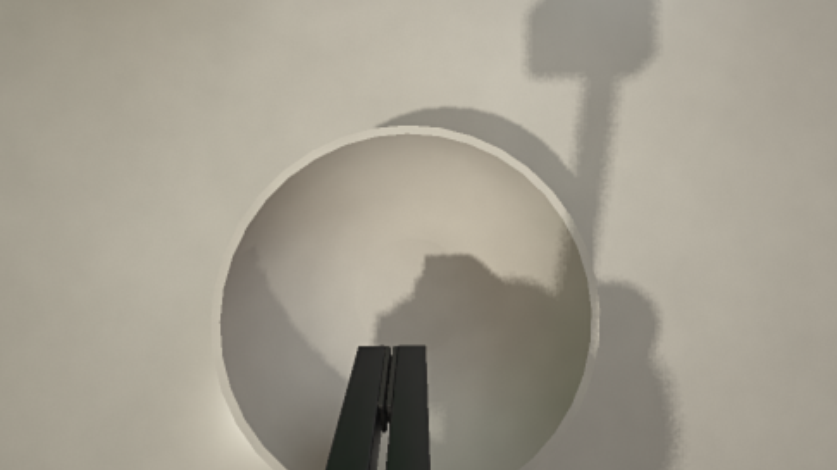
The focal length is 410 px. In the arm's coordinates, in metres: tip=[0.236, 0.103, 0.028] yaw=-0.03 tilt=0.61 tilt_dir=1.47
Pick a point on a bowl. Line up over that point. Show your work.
Bowl: pixel (409, 278)
Where the gripper would land if lowered vertically: (401, 320)
Offset right in the image ≈ 0.003 m
Offset up in the image ≈ 0.019 m
Image right, in the arm's axes = (cos(yaw), sin(yaw)) = (cos(-0.03), sin(-0.03)) = (1.000, -0.030)
Image up, in the arm's axes = (-sin(yaw), cos(yaw)) = (0.030, 1.000)
Move = offset right * image right + offset up * image up = 0.003 * (1.000, -0.030) + 0.019 * (0.030, 1.000) = (0.004, 0.019) m
New position = tip + move = (0.236, 0.103) + (0.004, 0.019) = (0.240, 0.122) m
Length of the move = sqrt(0.004^2 + 0.019^2) = 0.019 m
Already lined up (within 0.02 m)? 0.019 < 0.02, so yes
